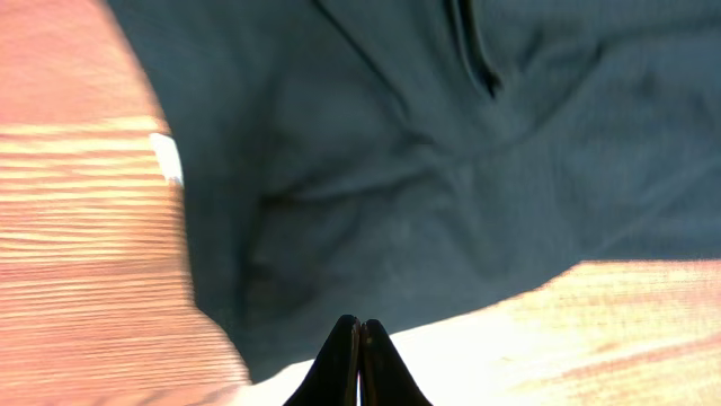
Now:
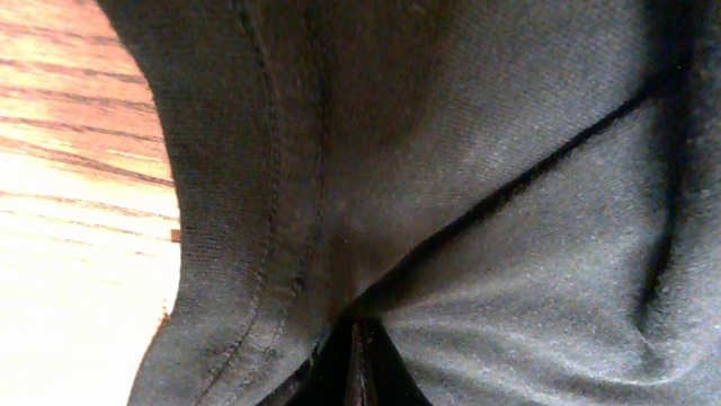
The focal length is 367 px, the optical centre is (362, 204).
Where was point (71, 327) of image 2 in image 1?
out of view
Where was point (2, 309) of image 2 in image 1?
out of view
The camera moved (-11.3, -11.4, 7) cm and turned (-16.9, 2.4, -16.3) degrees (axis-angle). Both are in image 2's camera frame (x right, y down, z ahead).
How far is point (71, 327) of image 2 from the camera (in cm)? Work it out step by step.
In image 1: out of view, so can't triangulate
Depth by eye ≈ 10.2 cm
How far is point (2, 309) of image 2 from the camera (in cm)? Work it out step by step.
In image 1: out of view, so can't triangulate
Depth by eye ≈ 9.7 cm
